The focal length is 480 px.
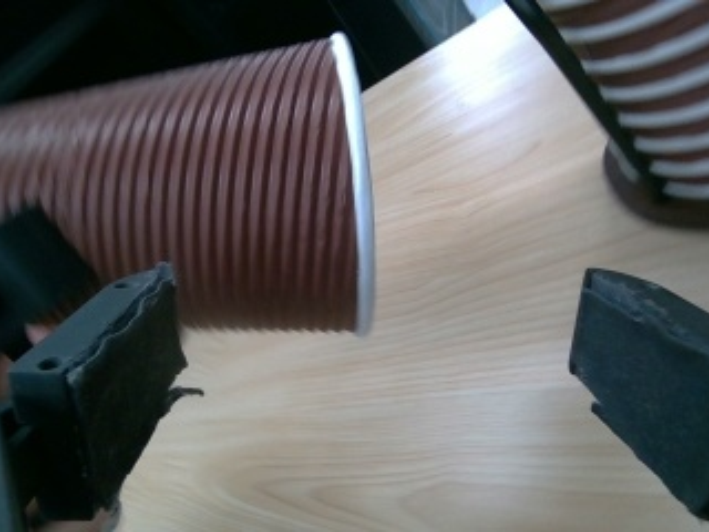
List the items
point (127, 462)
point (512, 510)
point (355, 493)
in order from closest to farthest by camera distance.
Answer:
point (127, 462) < point (512, 510) < point (355, 493)

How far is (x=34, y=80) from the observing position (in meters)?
1.04

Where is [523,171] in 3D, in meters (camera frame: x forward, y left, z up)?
(0.307, -0.106, 0.059)

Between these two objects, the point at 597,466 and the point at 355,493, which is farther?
the point at 355,493

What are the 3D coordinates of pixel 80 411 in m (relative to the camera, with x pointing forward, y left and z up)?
(0.059, 0.035, -0.018)

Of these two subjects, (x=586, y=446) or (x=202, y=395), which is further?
(x=202, y=395)

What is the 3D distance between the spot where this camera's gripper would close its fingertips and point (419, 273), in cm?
20.5

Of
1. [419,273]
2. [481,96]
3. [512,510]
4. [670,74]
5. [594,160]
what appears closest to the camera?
[670,74]

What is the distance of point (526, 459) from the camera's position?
0.19 m

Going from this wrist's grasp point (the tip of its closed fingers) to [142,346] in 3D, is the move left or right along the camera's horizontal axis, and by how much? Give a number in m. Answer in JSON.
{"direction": "left", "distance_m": 0.038}

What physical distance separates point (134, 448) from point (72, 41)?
4.393 ft

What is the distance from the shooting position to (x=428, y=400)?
0.24 metres

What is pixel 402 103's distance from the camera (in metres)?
0.51

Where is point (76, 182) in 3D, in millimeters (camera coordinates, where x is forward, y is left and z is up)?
(141, 84, 25)

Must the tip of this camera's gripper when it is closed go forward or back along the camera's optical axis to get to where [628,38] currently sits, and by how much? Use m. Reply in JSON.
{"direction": "forward", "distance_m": 0.047}

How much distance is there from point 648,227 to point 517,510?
137 millimetres

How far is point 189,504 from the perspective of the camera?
0.32 m

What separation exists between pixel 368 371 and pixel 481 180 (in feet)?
0.49

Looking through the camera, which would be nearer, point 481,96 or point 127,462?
point 127,462

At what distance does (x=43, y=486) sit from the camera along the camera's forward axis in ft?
0.20

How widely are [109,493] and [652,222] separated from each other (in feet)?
0.78

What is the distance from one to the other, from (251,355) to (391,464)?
19.0 cm

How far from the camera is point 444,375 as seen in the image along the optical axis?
0.814ft

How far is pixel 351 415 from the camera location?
0.899 feet

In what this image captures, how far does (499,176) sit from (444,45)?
279mm

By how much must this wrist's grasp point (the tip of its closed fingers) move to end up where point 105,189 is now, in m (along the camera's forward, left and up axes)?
(0.027, 0.078, 0.029)

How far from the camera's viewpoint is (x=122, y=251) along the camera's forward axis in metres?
0.14
